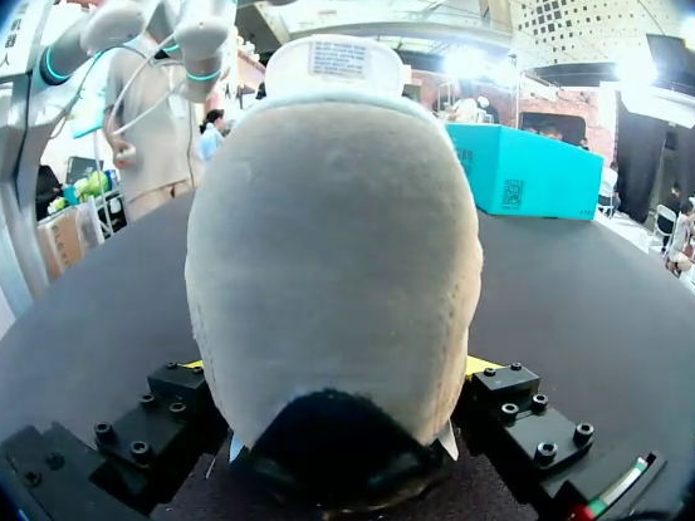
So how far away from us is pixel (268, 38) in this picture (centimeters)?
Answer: 405.1 cm
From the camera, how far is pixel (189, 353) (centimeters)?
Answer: 13.6 cm
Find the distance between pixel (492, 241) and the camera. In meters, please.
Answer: 0.277 m
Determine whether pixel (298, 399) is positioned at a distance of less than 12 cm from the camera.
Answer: yes
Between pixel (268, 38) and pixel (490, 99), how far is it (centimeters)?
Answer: 488.4 cm
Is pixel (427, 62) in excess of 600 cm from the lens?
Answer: no
